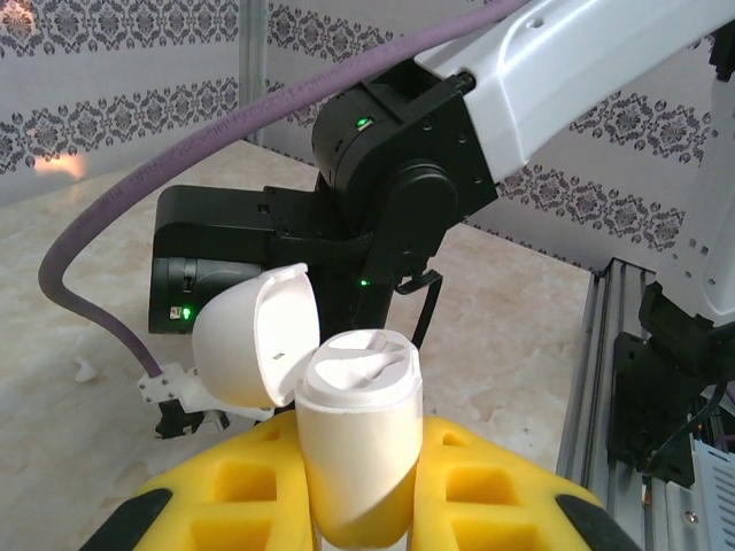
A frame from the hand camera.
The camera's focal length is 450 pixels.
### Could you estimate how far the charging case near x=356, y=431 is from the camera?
7 centimeters

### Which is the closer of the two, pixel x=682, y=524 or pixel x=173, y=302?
pixel x=173, y=302

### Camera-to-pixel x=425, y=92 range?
19 centimeters

